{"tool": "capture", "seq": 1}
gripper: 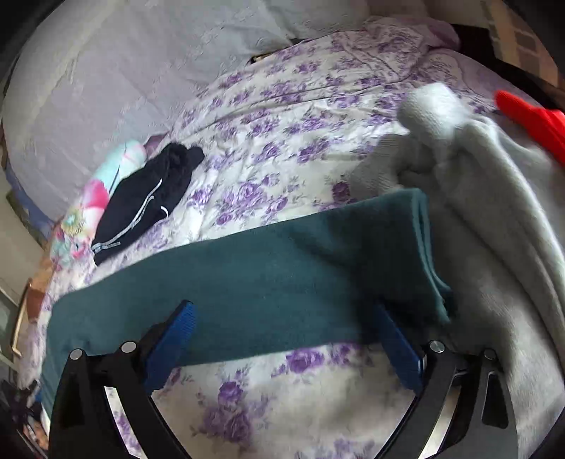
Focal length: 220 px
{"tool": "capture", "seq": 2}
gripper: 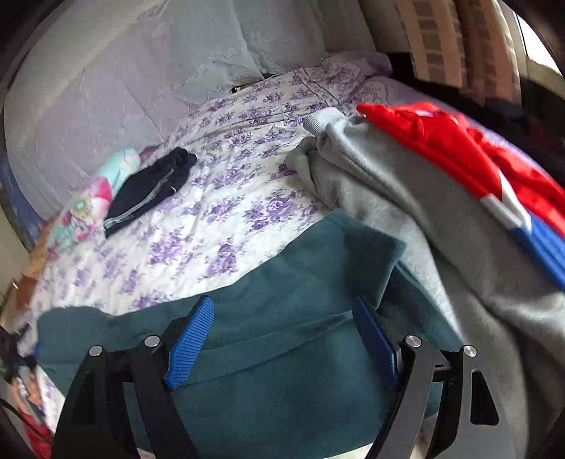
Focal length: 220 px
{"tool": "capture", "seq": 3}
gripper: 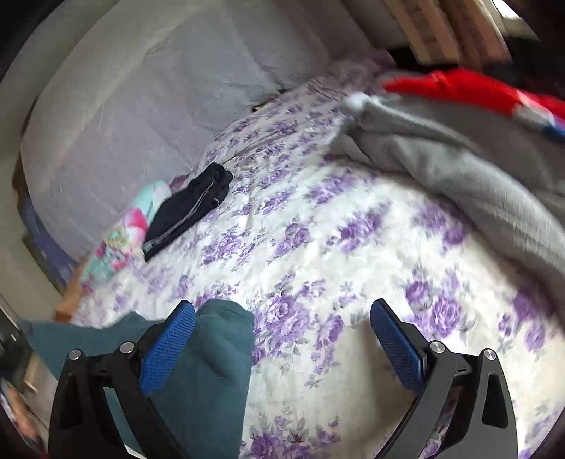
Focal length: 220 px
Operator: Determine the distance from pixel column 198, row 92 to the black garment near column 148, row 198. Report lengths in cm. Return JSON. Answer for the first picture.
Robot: {"answer_cm": 41.1}
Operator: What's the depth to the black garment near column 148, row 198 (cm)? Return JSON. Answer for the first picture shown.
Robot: {"answer_cm": 26.6}
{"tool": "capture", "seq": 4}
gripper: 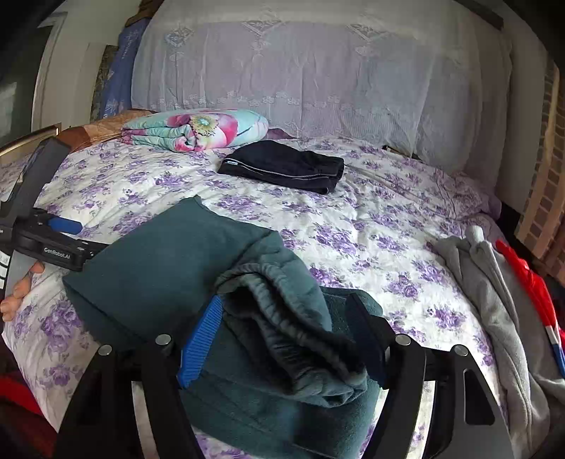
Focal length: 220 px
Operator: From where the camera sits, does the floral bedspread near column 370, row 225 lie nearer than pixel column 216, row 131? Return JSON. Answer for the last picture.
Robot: {"answer": true}
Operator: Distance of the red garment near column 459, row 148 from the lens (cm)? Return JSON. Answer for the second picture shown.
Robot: {"answer_cm": 11.9}
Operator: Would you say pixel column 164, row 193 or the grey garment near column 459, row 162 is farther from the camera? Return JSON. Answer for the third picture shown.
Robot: {"answer": "pixel column 164, row 193"}
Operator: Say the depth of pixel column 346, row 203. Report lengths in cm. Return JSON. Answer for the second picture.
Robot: {"answer_cm": 19.3}
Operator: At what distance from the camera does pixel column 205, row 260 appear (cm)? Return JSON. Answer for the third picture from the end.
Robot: {"answer_cm": 24.2}
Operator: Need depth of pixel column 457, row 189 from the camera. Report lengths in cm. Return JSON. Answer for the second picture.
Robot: {"answer_cm": 12.3}
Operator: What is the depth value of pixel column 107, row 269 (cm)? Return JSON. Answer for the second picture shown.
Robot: {"answer_cm": 31.1}
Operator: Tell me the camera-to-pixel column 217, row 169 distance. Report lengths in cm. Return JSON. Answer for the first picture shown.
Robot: {"answer_cm": 30.9}
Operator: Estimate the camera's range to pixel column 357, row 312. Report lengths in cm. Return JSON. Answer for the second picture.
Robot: {"answer_cm": 10.4}
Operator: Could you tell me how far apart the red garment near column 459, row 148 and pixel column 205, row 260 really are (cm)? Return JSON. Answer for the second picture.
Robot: {"answer_cm": 27.8}
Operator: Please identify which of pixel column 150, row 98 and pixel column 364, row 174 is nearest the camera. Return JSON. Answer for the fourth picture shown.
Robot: {"answer": "pixel column 364, row 174"}
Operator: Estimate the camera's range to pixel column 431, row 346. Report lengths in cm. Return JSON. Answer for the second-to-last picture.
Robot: {"answer_cm": 6.2}
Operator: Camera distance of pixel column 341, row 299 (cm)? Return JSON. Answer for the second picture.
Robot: {"answer_cm": 14.9}
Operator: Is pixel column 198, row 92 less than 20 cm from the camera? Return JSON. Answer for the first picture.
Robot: {"answer": false}
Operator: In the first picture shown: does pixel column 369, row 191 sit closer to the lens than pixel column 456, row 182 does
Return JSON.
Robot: {"answer": false}
